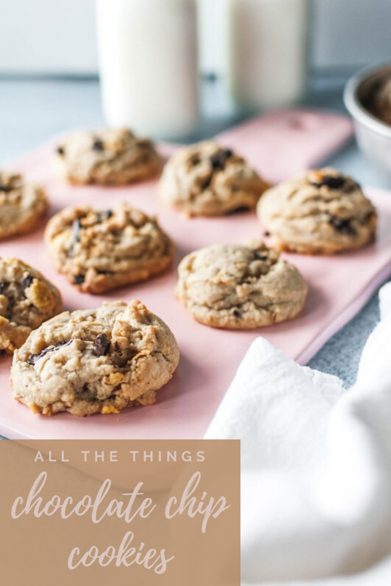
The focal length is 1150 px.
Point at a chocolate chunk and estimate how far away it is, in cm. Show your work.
Pixel: (46, 351)
Edge pixels: (27, 361), (71, 340)
Size in the image = √((71 − 27)² + (361 − 340)²) = 49 px
Physical size ≈ 1.8 cm
Distance = focal length × physical size ÷ size in the image = 1150 × 1.8 ÷ 49 = 42.2 cm
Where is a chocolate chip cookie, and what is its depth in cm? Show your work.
Pixel: (95, 361)
Edge pixels: (11, 380), (175, 342)
Size in the image = √((175 − 11)² + (380 − 342)²) = 168 px
Physical size ≈ 6.2 cm
Distance = focal length × physical size ÷ size in the image = 1150 × 6.2 ÷ 168 = 42.4 cm
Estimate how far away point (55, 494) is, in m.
0.398
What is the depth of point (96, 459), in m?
0.403
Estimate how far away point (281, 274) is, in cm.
48.1
